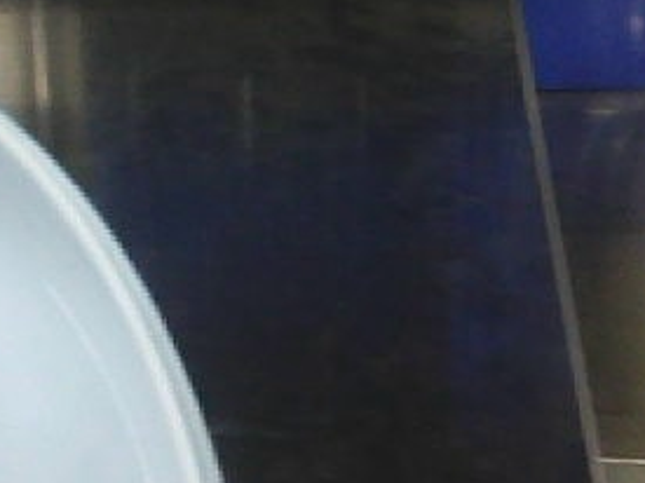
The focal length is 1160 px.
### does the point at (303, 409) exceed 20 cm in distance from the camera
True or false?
True.

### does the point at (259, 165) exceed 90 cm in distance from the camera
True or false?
False.

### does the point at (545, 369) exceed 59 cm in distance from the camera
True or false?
False.

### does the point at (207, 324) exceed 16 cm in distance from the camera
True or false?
True.

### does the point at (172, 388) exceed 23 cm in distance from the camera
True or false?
False.

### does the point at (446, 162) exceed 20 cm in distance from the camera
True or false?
True.

